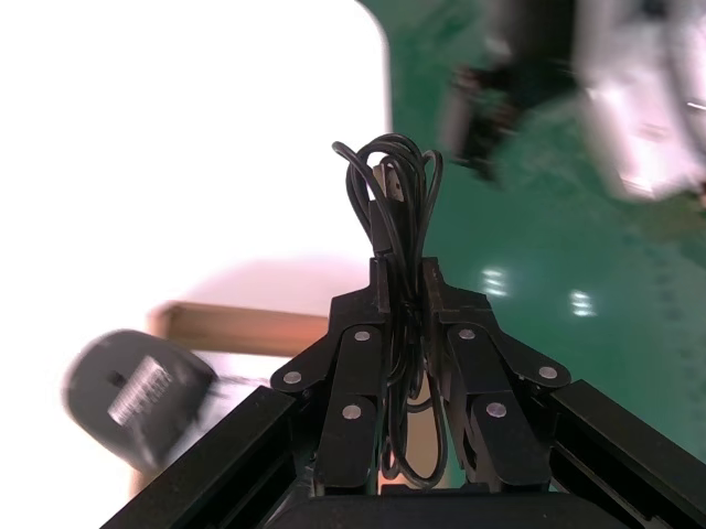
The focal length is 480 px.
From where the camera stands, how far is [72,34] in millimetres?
373

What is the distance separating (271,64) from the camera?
487 millimetres

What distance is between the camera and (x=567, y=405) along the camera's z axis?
89 millimetres

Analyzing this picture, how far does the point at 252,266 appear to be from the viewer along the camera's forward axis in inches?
16.64

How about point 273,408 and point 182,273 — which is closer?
point 273,408

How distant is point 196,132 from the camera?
419 mm

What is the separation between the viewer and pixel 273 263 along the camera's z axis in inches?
17.17

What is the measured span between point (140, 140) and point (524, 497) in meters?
0.396

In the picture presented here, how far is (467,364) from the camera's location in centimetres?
10.2

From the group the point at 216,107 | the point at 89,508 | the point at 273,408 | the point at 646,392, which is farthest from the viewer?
the point at 646,392

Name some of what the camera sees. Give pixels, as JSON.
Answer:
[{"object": "cable", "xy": [395, 186]}]

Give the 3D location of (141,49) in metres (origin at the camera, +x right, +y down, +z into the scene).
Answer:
(-0.174, -0.179, 0.406)

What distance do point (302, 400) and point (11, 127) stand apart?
13.46 inches

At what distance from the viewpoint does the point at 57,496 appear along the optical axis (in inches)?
11.88

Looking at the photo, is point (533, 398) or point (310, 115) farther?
point (310, 115)

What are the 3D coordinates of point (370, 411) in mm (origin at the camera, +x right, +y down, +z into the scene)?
(3, 27, 88)

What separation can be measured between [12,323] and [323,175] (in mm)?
293

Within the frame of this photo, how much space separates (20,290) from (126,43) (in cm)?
21.5
